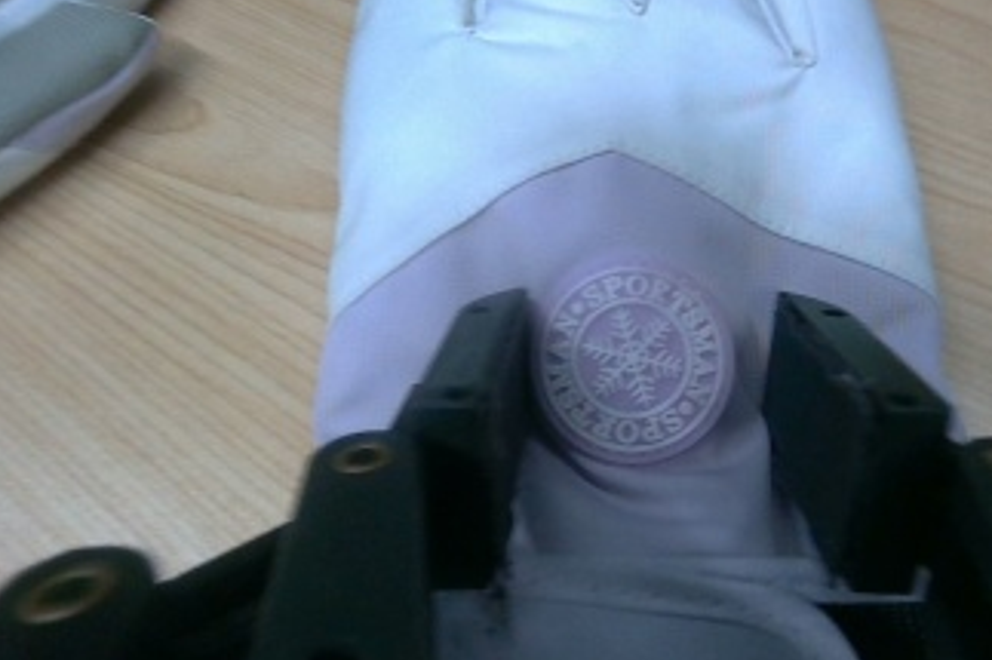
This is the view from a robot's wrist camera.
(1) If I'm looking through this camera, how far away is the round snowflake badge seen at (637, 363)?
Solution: 90 millimeters
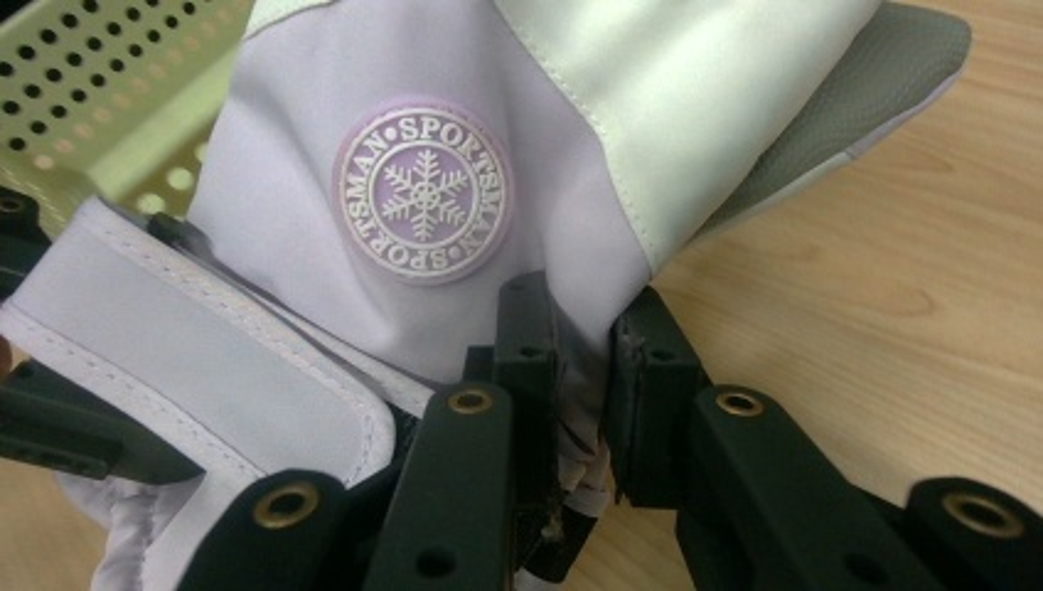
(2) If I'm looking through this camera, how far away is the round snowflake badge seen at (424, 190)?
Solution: 88 millimeters
